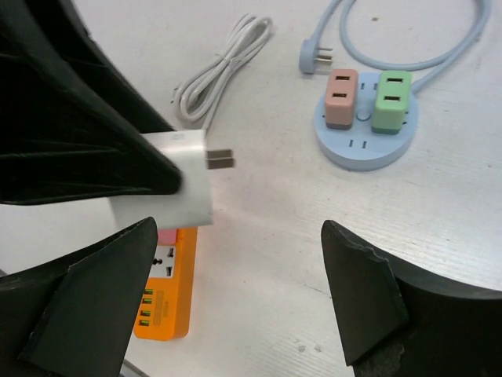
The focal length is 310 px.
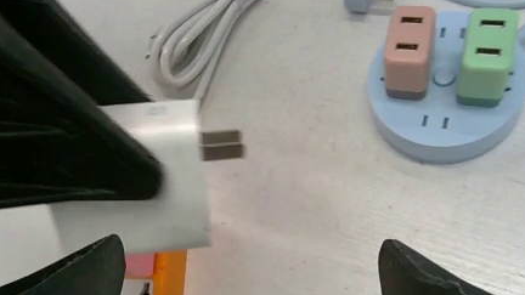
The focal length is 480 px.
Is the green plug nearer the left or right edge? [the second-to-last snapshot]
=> right
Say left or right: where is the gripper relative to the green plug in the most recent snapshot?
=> left
